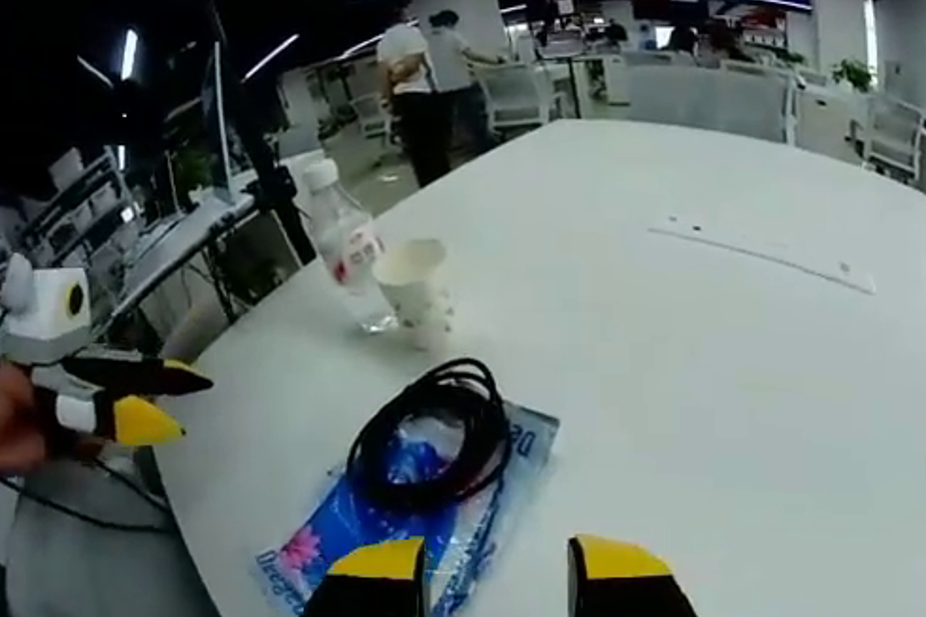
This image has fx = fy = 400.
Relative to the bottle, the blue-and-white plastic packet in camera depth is closer.
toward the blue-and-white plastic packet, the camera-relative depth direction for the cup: closer
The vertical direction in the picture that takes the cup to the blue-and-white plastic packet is down.
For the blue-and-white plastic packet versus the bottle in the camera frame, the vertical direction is down.
